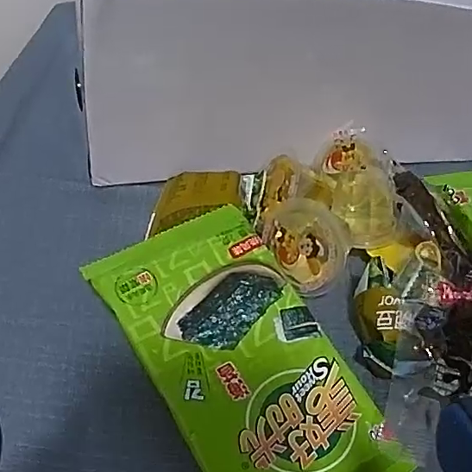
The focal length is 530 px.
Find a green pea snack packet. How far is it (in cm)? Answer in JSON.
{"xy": [282, 431], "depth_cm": 19.1}
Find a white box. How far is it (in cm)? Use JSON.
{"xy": [234, 38], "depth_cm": 24.7}
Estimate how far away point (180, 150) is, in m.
0.294
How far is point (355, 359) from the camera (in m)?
0.236
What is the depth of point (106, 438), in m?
0.199
